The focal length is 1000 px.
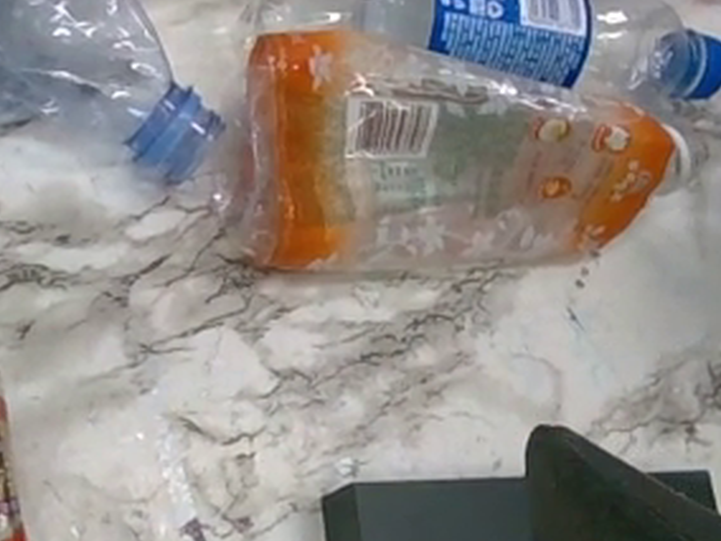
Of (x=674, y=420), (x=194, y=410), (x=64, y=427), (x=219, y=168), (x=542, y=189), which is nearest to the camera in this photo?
(x=64, y=427)

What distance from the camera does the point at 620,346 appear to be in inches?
17.20

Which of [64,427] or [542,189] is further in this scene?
[542,189]

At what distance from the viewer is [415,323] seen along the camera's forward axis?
391mm

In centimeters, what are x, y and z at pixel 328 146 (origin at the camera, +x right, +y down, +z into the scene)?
(-1.2, -4.4, 36.2)

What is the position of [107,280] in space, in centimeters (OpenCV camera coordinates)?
(-8.7, 0.4, 33.7)

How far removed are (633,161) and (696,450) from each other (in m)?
0.131

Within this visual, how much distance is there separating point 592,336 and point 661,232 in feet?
0.248

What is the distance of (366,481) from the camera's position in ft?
1.162

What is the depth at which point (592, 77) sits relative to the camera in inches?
16.71

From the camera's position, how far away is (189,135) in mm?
344

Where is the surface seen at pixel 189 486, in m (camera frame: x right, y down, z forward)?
(-0.057, 0.071, 0.322)

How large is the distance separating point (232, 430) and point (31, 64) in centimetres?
13.8

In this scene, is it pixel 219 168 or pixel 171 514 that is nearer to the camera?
pixel 171 514

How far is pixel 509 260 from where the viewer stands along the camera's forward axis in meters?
0.424

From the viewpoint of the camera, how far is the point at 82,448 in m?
0.310

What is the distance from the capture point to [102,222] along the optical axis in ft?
1.129

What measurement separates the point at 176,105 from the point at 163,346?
8.3cm

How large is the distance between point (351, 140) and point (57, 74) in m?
0.107

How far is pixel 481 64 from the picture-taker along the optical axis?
0.381 meters

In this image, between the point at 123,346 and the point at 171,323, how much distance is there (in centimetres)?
2.0

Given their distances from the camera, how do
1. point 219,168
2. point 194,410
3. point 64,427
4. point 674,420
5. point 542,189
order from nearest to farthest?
point 64,427
point 194,410
point 219,168
point 542,189
point 674,420

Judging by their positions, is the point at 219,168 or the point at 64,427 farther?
the point at 219,168
